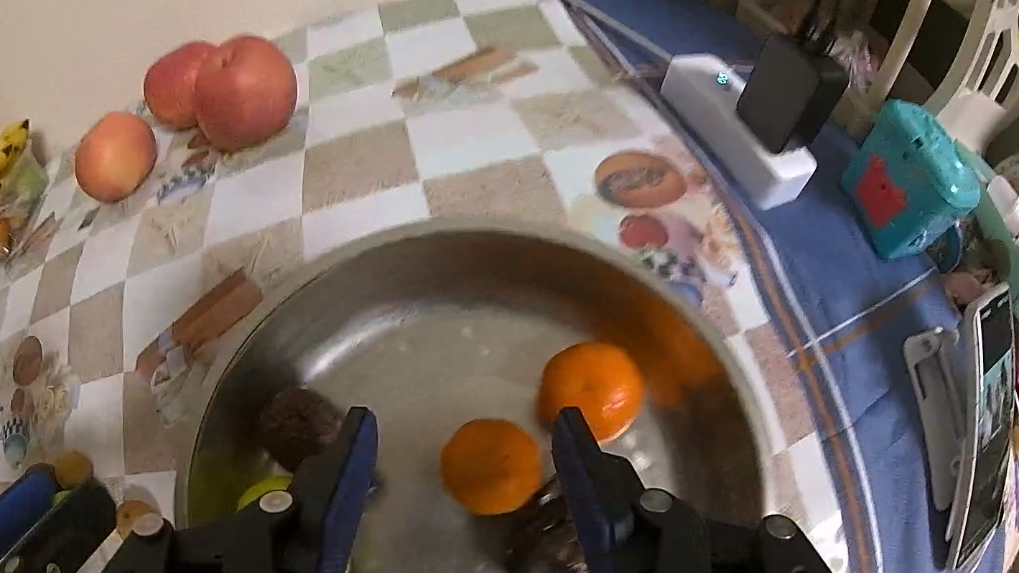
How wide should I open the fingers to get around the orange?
0.036 m
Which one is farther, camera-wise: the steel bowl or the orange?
The steel bowl
